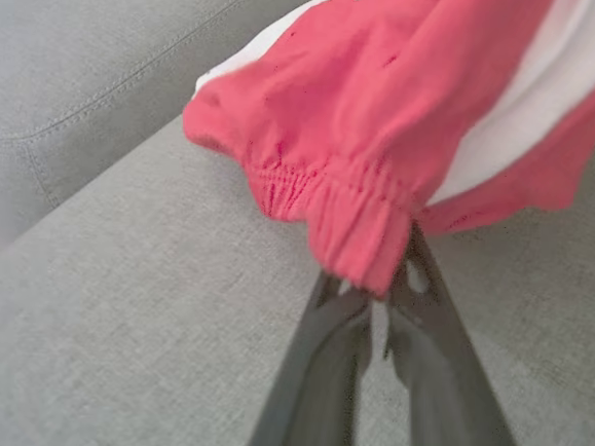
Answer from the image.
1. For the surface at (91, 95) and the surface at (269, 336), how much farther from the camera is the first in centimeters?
25.4
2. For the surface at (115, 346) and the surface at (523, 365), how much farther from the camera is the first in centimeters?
5.7
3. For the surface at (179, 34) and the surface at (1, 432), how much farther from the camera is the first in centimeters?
27.1
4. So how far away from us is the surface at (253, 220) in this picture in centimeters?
23.4
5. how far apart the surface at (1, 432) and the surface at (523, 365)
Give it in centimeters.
19.3
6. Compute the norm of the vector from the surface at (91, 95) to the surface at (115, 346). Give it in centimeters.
29.9
